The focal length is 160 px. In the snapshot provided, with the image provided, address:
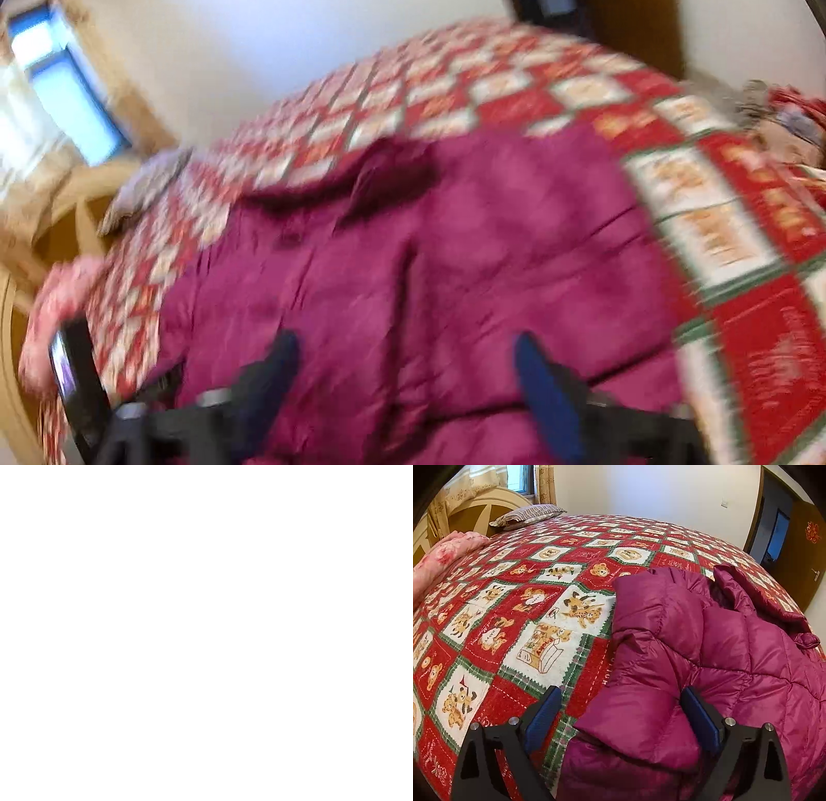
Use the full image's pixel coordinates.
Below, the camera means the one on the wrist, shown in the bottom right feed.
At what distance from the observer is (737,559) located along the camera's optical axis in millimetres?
445

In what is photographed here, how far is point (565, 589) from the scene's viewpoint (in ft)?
0.650

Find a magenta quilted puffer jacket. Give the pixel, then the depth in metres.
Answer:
(710, 651), 0.112 metres

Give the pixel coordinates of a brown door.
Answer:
(800, 542)

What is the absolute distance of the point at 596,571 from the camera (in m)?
0.223

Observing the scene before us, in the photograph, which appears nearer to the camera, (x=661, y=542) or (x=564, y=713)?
(x=564, y=713)

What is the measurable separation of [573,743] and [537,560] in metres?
0.341

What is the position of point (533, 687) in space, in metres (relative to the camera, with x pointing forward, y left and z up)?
(0.108, 0.069, -0.034)

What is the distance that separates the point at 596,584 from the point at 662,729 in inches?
7.32

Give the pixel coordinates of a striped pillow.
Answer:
(528, 515)

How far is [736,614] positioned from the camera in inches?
4.74

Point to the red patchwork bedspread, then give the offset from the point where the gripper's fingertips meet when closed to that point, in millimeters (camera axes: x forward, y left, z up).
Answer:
(516, 619), offset (26, 123, 62)

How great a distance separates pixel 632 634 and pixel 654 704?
4.8 cm

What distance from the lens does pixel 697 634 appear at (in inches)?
4.58

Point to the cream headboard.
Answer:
(477,503)

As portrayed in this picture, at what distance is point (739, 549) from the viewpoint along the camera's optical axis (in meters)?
0.680

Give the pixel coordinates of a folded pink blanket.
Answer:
[443, 552]

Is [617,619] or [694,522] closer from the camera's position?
[617,619]

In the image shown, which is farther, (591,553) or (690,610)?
(591,553)

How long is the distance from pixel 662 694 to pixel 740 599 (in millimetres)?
140

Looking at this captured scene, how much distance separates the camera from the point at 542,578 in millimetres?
222

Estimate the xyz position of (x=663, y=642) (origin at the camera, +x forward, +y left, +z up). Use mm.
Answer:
(108, -29, 1)

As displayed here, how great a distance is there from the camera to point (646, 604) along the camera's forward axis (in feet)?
0.387
